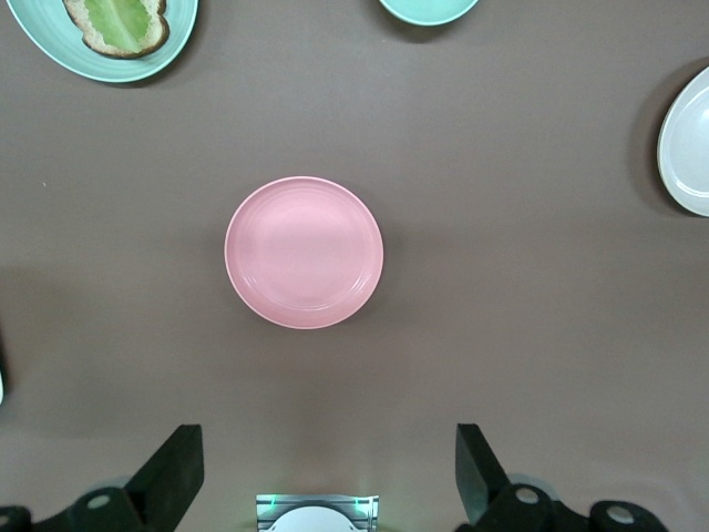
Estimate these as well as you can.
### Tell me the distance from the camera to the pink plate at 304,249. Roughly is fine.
About 22 inches

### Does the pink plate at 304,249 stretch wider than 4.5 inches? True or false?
True

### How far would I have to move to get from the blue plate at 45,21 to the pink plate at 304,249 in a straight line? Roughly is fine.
About 15 inches

